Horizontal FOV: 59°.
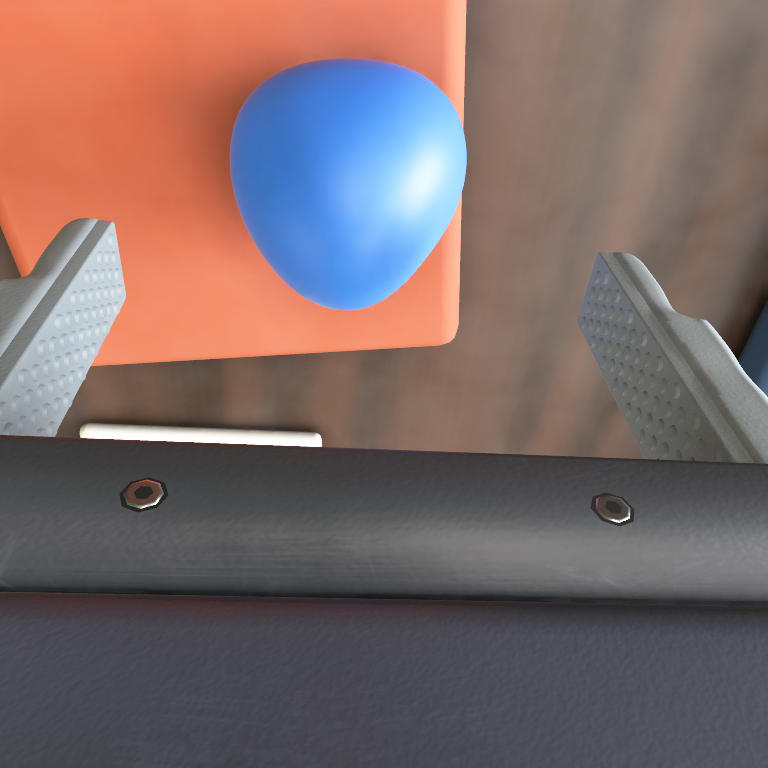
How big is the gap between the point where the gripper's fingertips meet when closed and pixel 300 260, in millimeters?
19

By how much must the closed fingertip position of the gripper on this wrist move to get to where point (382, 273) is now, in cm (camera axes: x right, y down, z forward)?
(0.5, -0.2, 1.3)

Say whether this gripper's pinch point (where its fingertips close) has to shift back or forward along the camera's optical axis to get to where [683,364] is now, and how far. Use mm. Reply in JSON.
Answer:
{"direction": "back", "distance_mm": 38}

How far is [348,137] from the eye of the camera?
0.159 m

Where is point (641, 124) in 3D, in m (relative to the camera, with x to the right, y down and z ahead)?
(0.091, -0.092, 0.240)

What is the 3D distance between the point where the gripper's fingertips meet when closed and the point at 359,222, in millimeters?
12

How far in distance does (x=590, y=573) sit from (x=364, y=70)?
14.1 cm

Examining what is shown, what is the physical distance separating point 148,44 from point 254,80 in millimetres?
31

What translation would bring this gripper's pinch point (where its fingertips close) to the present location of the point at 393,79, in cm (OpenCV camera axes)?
(0.8, -4.9, 0.5)

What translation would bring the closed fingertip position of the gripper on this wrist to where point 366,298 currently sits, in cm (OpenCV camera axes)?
(0.1, 0.3, 2.2)

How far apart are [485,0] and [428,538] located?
20.2cm

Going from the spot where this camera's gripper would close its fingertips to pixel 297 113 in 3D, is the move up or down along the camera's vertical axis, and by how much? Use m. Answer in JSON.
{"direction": "up", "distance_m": 0.039}

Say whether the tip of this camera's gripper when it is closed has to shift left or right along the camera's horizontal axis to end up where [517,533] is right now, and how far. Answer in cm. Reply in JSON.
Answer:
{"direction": "right", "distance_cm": 2.0}

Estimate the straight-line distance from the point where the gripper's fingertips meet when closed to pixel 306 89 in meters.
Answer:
0.047

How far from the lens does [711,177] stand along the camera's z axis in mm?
252

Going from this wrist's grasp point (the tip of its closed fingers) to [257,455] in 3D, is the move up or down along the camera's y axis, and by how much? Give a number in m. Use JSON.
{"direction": "down", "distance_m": 0.034}

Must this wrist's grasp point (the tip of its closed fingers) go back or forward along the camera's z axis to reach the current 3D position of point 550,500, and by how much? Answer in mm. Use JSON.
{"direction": "back", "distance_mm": 87}

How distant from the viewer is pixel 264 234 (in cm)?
17.5

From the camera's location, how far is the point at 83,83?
0.664 ft

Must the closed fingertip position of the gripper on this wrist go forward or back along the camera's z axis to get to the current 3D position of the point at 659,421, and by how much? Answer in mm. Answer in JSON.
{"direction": "back", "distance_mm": 36}
